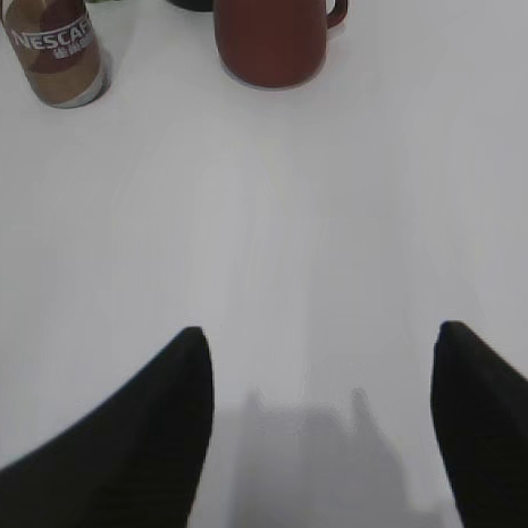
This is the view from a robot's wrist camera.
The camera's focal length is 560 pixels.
The coffee bottle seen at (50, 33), compared to the brown mug, appears on the left side in the image.
The vertical direction in the image that takes the gripper toward the brown mug is up.
